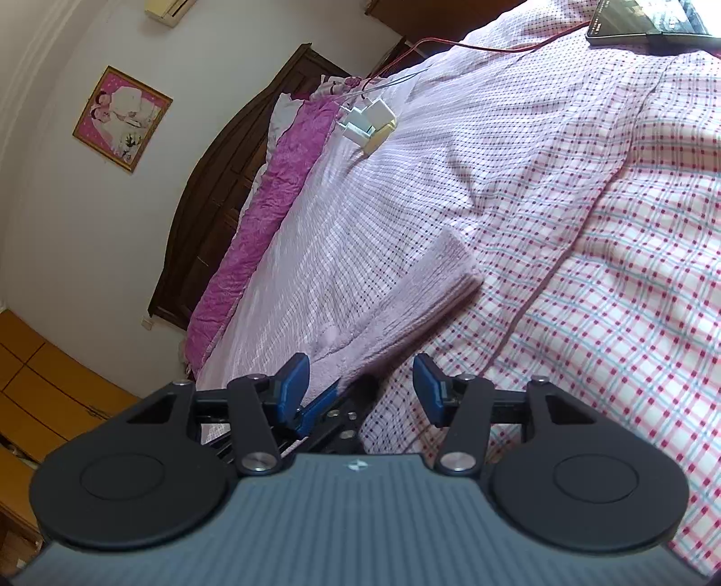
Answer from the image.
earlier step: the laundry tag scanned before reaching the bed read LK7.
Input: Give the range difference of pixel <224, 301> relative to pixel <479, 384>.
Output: 4.9ft
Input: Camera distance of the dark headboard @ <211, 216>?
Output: 6.7ft
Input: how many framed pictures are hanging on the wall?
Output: there is one framed picture on the wall.
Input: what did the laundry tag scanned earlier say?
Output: the laundry tag read LK7.
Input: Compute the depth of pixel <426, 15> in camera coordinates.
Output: 4.8ft
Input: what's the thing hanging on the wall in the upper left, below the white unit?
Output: a framed photo
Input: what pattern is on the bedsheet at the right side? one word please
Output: checkered
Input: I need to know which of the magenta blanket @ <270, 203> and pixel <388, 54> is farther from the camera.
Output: Pixel <388, 54>
